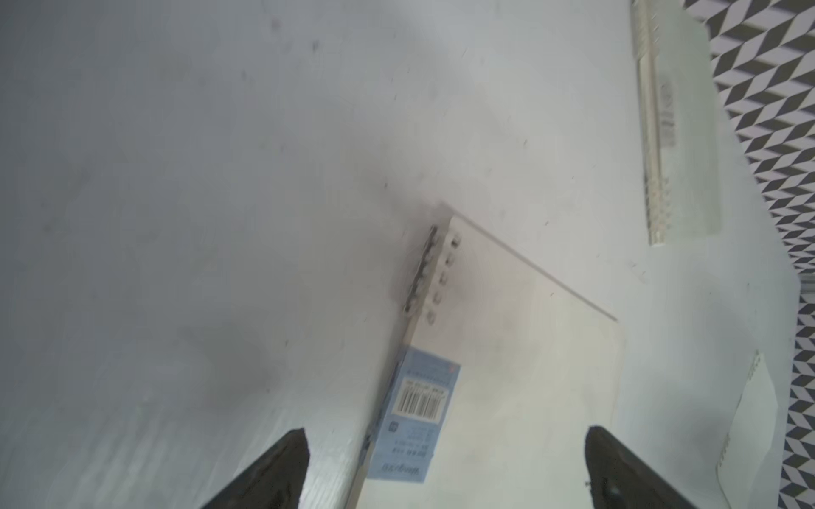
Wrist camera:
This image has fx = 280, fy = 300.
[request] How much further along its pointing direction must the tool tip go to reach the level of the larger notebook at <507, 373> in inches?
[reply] about 2.7 inches
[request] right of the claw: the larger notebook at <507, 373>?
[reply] yep
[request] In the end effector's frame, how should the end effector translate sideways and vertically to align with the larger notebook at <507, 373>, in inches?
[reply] 2.0 inches to the right; 1.8 inches down
